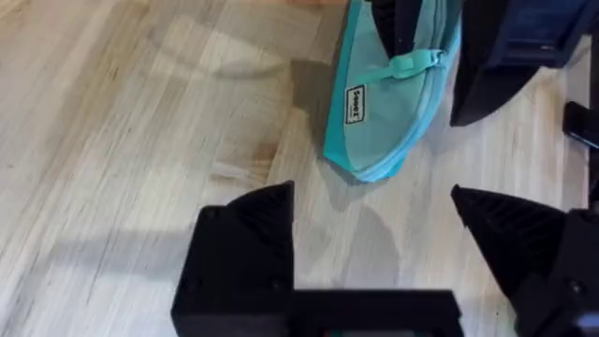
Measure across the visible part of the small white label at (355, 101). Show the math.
Real span ≈ 3.1 cm
Opposite edges: (355, 87), (355, 123)
Span in the image = 123 − 87 = 36 px
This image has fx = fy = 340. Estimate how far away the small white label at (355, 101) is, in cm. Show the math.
Distance = focal length × real span ÷ span in the image = 340 × 3.1 ÷ 36 = 29.3 cm
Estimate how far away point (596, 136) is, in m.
0.406
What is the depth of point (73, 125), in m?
0.262
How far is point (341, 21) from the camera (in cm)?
35.8
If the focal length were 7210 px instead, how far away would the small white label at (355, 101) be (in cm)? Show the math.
Distance = focal length × real span ÷ span in the image = 7210 × 3.1 ÷ 36 = 620.9 cm
